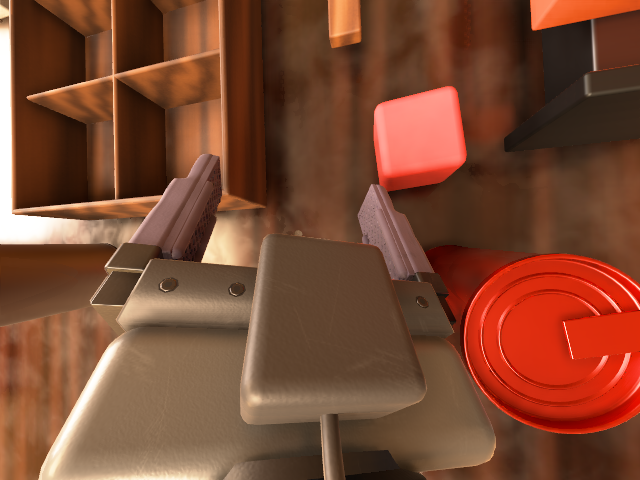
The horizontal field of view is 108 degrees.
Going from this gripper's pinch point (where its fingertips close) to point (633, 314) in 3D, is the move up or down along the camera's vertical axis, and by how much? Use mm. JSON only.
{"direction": "down", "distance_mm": 59}

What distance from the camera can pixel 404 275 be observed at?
10.4 centimetres

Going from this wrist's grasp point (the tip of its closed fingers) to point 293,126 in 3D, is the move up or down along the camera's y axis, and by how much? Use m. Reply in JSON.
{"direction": "up", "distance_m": 0.070}

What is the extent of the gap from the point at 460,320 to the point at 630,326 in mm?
53

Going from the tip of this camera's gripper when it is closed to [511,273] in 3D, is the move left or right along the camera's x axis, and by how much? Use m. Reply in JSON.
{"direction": "right", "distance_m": 0.087}

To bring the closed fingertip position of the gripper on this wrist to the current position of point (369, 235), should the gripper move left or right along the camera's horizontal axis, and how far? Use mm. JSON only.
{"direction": "right", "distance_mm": 47}

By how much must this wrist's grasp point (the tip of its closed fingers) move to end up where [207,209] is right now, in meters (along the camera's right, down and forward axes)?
(-0.043, 0.018, -0.034)

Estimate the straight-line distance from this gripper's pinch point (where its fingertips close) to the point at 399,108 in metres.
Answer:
0.081

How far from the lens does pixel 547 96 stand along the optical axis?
0.542 ft

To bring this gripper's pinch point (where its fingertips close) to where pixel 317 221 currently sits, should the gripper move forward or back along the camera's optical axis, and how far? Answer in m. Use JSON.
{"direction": "forward", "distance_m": 0.052}

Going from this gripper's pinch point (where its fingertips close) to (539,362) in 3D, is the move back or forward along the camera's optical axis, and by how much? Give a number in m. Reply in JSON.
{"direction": "back", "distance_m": 0.068}

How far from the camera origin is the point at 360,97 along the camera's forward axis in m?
0.198

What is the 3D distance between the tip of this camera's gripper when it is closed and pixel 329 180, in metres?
0.058

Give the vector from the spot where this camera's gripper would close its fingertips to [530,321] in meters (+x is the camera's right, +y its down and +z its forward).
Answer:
(0.093, 0.064, -0.068)

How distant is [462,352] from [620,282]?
59 millimetres

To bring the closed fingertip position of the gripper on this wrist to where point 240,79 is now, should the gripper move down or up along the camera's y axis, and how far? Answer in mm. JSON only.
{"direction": "up", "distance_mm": 90}

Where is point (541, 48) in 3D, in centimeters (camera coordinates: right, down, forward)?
(16.2, -14.0, 17.0)

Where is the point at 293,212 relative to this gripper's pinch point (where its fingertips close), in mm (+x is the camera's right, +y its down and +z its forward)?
(-9, 9, 57)

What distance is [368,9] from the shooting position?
19.8 cm

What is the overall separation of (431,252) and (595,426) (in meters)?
0.108
